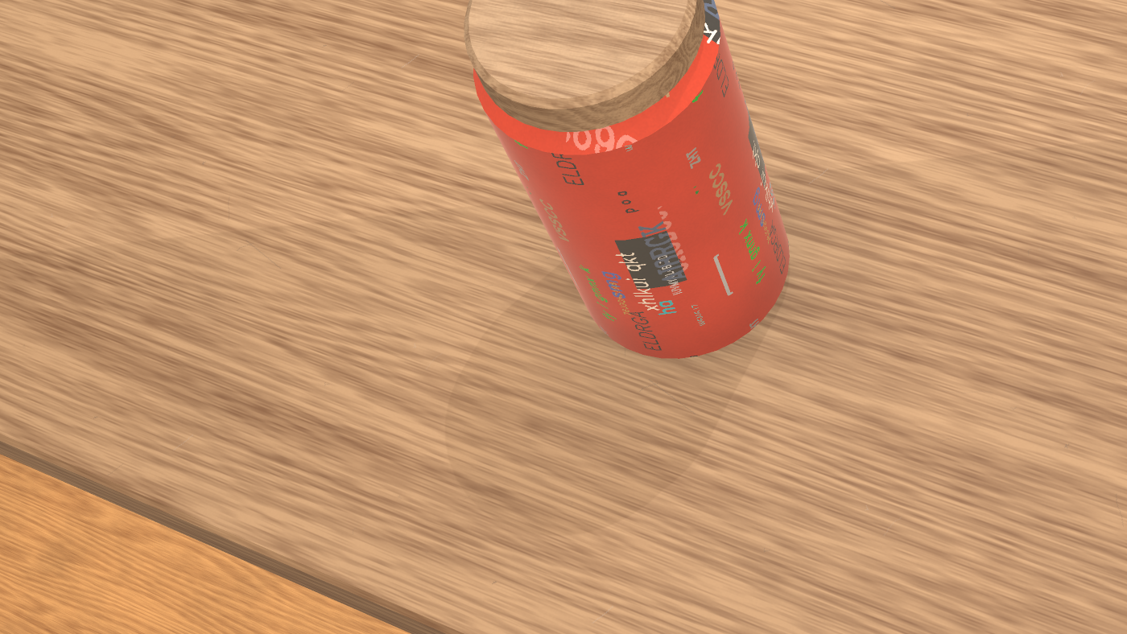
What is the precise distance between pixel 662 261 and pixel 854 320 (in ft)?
0.277

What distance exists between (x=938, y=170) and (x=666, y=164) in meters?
0.146

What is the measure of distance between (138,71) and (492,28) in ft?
0.908

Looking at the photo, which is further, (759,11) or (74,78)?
(74,78)

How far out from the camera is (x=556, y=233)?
569 millimetres

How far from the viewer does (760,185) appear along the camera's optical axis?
57.5 cm

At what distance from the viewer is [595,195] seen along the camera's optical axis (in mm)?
531

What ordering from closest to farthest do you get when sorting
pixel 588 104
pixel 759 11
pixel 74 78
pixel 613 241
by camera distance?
1. pixel 588 104
2. pixel 613 241
3. pixel 759 11
4. pixel 74 78

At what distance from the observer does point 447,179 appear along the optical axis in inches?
26.89

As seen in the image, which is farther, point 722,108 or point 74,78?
point 74,78

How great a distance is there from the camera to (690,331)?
1.971ft

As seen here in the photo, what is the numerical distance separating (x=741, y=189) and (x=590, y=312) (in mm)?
87

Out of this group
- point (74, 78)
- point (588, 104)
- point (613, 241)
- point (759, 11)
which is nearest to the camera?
point (588, 104)

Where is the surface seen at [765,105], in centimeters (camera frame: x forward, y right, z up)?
(66.2, 7.1, 7.4)

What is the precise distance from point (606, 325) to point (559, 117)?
0.127 meters

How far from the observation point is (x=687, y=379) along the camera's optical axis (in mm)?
619

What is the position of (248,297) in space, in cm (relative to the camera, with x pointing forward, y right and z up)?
(68.1, -11.4, 0.7)

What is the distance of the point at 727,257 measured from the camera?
57.5cm

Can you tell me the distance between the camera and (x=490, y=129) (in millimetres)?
689

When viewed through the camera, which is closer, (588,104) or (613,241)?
(588,104)

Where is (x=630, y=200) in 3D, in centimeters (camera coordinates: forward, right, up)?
(53.3, 1.9, 3.3)

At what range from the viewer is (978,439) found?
1.911 ft

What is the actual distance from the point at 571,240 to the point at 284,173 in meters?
0.179
